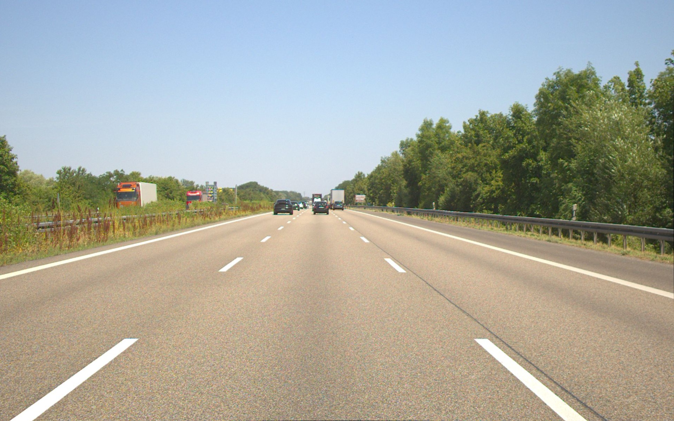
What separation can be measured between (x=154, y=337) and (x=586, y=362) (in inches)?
186

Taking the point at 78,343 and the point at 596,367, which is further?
the point at 78,343

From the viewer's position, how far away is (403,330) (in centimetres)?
1429

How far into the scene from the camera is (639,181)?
4561 centimetres

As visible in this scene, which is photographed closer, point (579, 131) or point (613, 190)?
point (613, 190)

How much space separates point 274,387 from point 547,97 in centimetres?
5469

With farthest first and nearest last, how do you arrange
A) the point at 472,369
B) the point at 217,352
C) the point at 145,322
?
the point at 145,322 → the point at 217,352 → the point at 472,369

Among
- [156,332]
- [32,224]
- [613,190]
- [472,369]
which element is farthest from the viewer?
[613,190]

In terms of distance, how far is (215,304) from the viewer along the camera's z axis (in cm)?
1745

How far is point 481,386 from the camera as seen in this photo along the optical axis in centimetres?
1010

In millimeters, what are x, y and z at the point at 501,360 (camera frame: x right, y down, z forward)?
(1605, 1478, 11607)

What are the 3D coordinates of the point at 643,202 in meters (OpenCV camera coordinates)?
(11.62, -0.15, 45.34)

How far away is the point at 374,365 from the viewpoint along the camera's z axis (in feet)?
36.8

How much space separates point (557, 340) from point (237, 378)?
4.41 m

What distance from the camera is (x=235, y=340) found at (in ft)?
42.9

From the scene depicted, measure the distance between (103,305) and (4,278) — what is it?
601 cm

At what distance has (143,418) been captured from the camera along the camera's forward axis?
8.54m

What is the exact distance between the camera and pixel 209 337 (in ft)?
44.1

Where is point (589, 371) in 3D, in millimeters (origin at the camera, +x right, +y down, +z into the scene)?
(2304, 1485, 10885)

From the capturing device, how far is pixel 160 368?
1093cm

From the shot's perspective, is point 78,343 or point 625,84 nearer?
point 78,343

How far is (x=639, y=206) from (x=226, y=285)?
2722 centimetres

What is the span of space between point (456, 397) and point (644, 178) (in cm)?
3689
